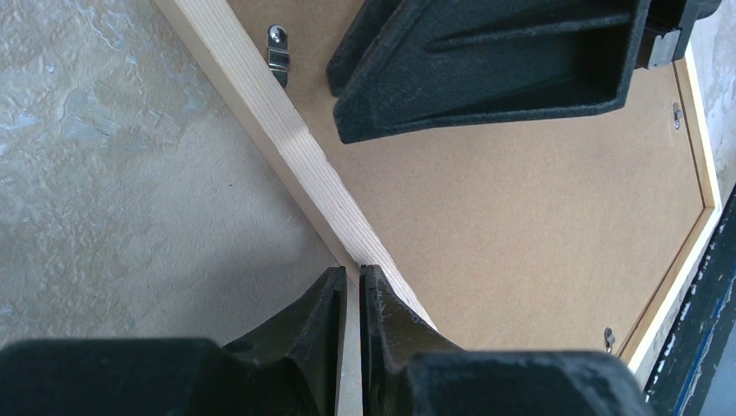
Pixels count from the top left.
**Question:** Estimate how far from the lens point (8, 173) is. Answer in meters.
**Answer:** Maybe 0.107 m.

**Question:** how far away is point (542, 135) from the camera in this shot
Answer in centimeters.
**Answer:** The depth is 22.3 cm.

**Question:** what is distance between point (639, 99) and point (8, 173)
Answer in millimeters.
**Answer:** Roughly 365 mm.

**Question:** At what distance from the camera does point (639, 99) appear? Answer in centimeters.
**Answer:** Estimated at 28.3 cm.

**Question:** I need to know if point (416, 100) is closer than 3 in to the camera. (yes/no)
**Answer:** No

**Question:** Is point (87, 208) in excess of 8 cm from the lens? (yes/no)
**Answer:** Yes

